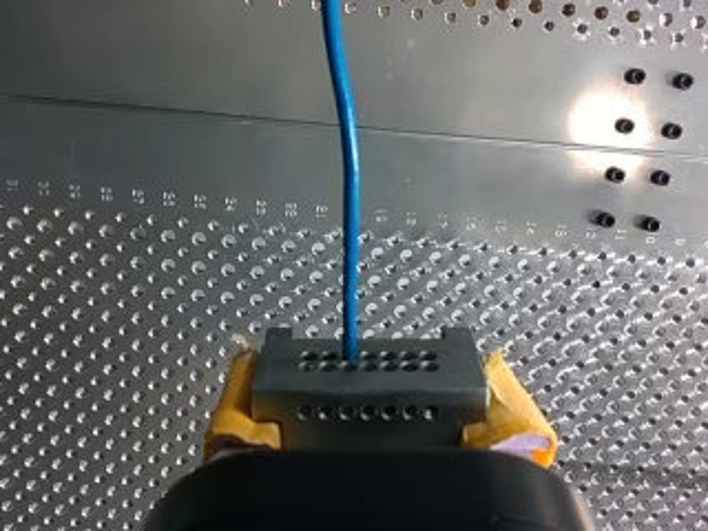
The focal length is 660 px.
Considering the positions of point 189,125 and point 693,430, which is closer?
point 189,125

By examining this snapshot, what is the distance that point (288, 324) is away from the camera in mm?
464

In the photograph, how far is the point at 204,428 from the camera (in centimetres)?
48.6

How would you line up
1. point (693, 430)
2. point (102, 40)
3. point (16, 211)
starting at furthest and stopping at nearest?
1. point (693, 430)
2. point (16, 211)
3. point (102, 40)

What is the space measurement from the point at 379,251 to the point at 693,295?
0.22m

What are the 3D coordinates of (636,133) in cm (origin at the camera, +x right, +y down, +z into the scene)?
(17.9, -8.4, 42.7)

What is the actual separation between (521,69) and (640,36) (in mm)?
74

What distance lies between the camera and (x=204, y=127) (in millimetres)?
426

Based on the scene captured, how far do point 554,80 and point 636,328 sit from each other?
181 millimetres

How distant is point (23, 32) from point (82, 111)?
0.183 feet

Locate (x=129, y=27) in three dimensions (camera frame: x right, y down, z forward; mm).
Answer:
(-136, -144, 410)

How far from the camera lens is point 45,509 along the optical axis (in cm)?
50.5

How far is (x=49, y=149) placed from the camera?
0.43 m

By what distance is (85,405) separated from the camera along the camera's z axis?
1.577 ft

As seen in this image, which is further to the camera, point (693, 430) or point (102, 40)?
point (693, 430)

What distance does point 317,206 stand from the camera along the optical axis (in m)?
0.44

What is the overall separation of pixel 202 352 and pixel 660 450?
0.34 metres

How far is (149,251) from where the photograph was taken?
449 mm

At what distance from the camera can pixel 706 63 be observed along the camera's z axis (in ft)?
1.36

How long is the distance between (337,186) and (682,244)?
0.767ft

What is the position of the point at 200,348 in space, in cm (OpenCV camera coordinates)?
(-10.9, 5.9, 47.2)

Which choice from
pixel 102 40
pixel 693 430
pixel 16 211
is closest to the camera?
pixel 102 40

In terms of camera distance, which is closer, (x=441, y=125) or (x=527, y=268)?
(x=441, y=125)
